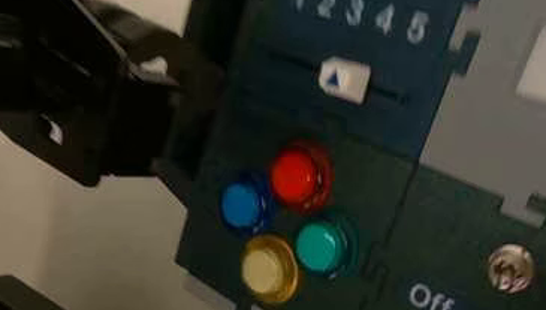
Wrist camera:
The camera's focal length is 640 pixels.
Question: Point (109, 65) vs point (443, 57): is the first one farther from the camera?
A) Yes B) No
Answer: B

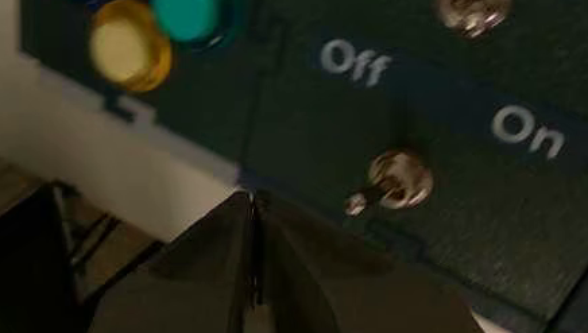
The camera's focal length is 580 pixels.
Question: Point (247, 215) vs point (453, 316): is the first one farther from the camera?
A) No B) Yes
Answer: B

